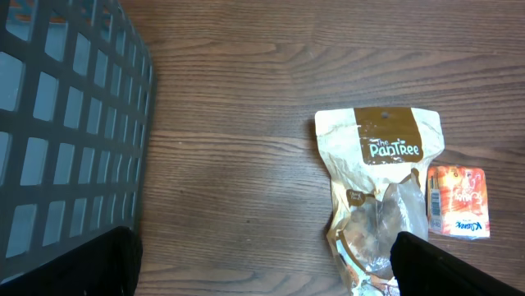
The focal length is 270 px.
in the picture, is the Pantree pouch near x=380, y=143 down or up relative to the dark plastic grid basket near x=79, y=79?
down
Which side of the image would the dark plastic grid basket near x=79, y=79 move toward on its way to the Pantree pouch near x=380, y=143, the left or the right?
right
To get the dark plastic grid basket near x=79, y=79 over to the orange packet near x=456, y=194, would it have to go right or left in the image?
right
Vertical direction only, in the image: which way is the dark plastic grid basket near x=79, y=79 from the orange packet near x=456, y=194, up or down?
up
